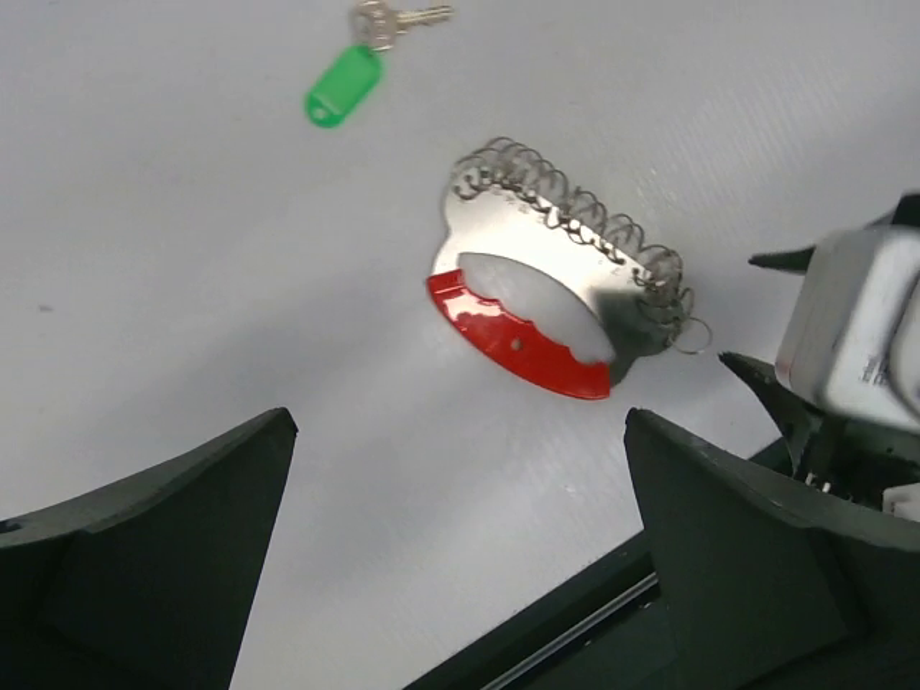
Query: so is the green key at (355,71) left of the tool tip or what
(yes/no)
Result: yes
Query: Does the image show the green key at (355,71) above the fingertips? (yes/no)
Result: yes
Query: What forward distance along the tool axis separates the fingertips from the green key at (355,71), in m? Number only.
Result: 0.21
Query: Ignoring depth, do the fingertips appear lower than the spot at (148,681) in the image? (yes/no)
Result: no
